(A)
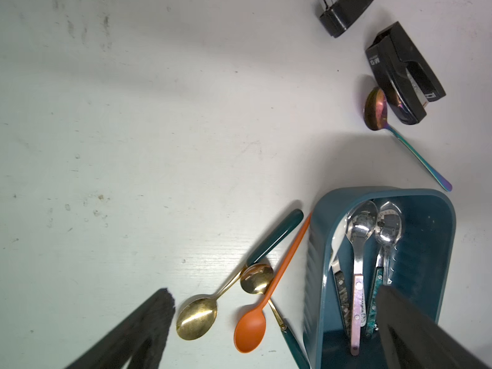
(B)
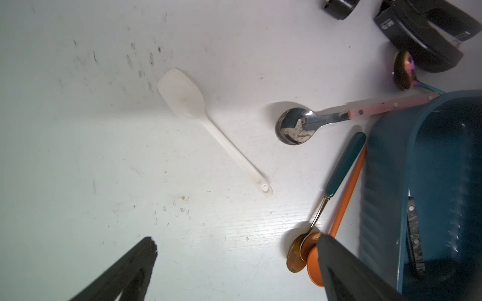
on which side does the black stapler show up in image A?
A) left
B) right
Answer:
B
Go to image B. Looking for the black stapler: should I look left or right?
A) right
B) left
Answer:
A
